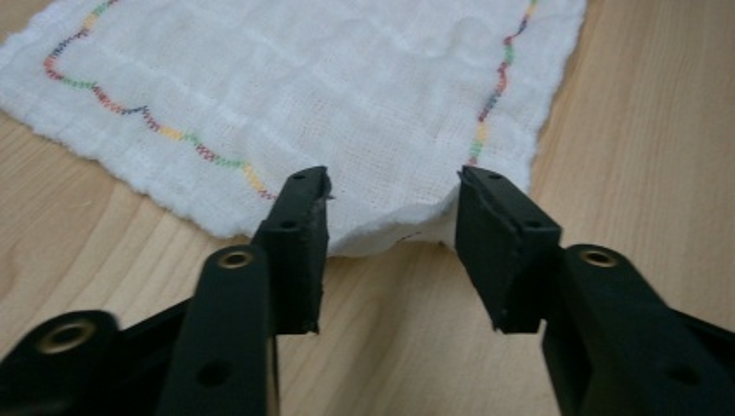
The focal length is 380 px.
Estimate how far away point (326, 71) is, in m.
0.192
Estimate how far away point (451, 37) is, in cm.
20.7
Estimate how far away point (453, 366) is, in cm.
13.0
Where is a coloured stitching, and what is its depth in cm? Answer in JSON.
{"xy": [169, 132], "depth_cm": 17.1}
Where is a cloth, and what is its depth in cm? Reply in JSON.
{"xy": [221, 94], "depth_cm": 18.3}
